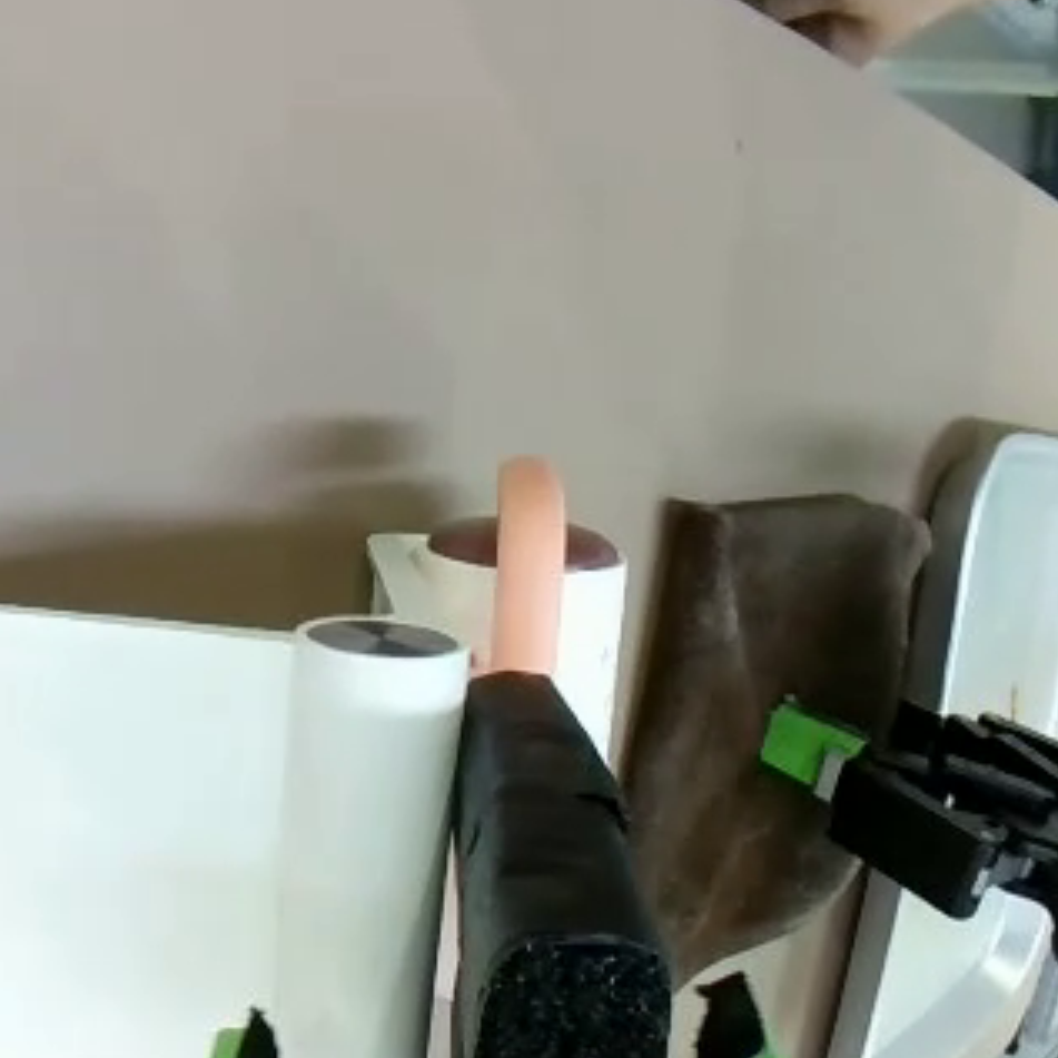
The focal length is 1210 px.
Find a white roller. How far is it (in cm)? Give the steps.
Position in the image: (378, 682)
Edge pixels: (279, 928), (435, 943)
Size in pixels = sqrt((435 - 279)^2 + (943 - 928)^2) = 157 px
Physical size ≈ 2.4 cm
Depth = focal length * physical size / size in pixels = 1210 * 2.4 / 157 = 18.5 cm
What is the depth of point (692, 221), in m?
0.323
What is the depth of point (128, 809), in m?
0.192
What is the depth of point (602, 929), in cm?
11.7
